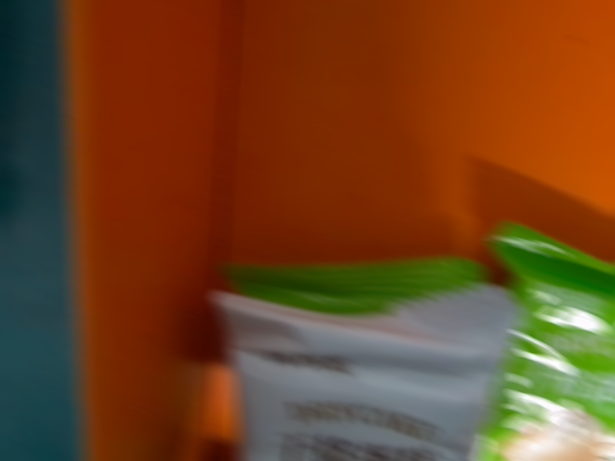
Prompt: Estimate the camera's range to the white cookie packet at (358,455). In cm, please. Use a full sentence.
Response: The scene depth at the white cookie packet at (358,455) is 9 cm.

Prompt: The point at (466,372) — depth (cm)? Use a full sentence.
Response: Relative to the camera, the point at (466,372) sits at a depth of 8 cm.

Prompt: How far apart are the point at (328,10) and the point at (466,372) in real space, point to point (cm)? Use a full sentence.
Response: Measured point to point, the point at (328,10) and the point at (466,372) are 7 cm apart.

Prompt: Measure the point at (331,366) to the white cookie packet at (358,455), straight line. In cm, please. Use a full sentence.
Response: The point at (331,366) and the white cookie packet at (358,455) sit about 2 cm from each other.

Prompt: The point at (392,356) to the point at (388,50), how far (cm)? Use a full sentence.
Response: The actual distance between the point at (392,356) and the point at (388,50) is close to 6 cm.

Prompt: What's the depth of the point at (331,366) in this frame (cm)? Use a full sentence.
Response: The camera sees the point at (331,366) at a depth of 8 cm.

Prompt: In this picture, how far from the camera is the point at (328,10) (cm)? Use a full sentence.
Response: The point at (328,10) lies at roughly 10 cm from the camera.

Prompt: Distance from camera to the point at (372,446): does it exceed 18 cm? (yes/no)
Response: no

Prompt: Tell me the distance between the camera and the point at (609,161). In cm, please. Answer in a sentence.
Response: The distance from the camera to the point at (609,161) comes out to 9 cm.

